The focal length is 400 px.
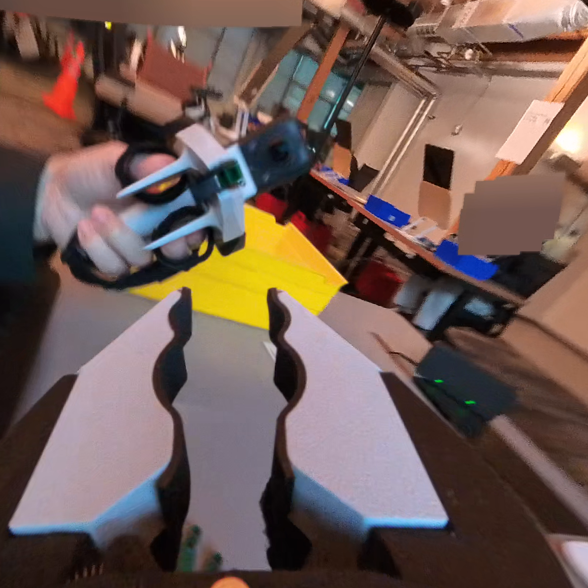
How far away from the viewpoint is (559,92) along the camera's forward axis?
3.385 meters

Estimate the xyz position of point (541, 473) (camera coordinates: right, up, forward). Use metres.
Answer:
(0.316, -0.239, 0.558)

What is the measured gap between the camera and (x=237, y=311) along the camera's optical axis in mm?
499

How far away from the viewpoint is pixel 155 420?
0.251ft

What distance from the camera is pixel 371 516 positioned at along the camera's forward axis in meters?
0.064

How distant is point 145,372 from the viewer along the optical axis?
0.089m

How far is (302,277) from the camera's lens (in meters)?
0.497

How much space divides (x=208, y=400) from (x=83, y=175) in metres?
0.207

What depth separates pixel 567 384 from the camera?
4705 millimetres

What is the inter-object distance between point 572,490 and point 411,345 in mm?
304

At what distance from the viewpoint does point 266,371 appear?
444mm

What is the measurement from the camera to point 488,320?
2.967 m

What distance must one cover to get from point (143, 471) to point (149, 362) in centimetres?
3.1

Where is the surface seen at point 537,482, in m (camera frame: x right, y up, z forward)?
(0.295, -0.238, 0.531)

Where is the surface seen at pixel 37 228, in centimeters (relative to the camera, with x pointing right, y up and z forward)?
(-18.9, 4.8, 27.4)

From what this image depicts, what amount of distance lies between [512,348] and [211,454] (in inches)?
209.79

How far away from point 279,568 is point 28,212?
29.5 centimetres

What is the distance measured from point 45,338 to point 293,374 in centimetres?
29.9
